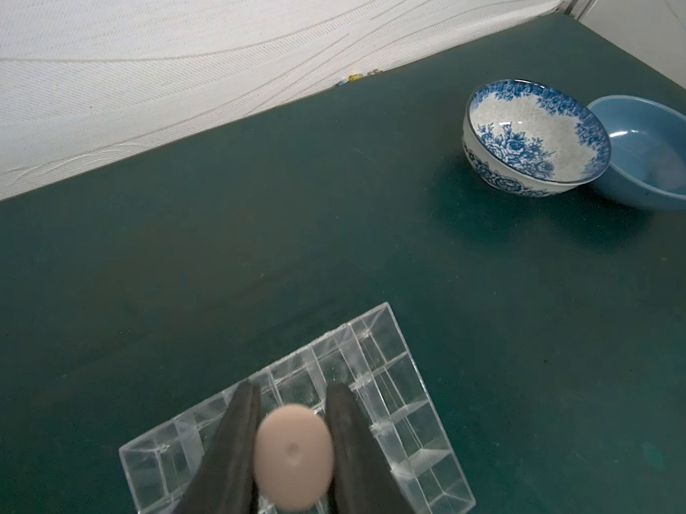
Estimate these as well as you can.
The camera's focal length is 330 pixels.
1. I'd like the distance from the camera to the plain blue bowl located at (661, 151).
31.1 centimeters.
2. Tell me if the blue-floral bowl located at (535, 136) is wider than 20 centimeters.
No.
